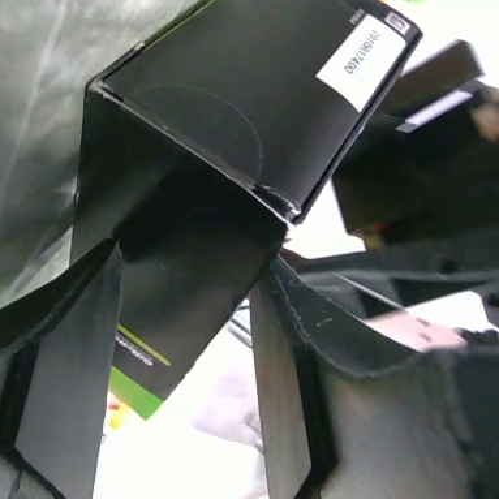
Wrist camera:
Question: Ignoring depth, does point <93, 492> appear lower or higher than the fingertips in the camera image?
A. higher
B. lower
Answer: B

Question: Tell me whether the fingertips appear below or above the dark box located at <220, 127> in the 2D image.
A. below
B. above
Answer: A

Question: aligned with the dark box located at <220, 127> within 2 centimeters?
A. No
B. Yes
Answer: A

